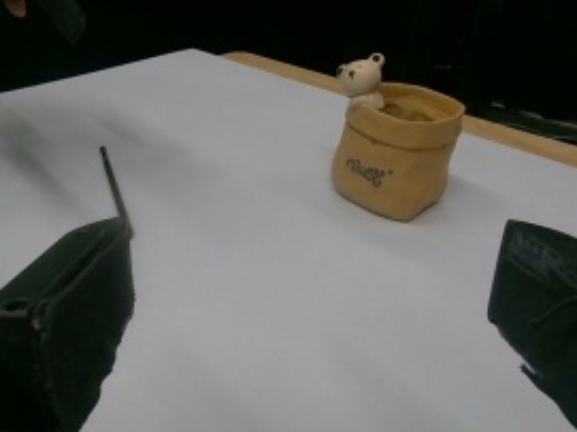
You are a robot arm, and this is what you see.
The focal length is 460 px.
Prompt: distance camera the surface at (45,179)
Tell me briefly.
Response: Its depth is about 38 centimeters.

Prompt: Does the surface at (20,296) appear deeper in the image than the surface at (133,98)? Answer yes or no.
Response: no

Prompt: I want to know how far the surface at (348,294) is from the camera. Tell me briefly.
Response: Maybe 27 centimeters.

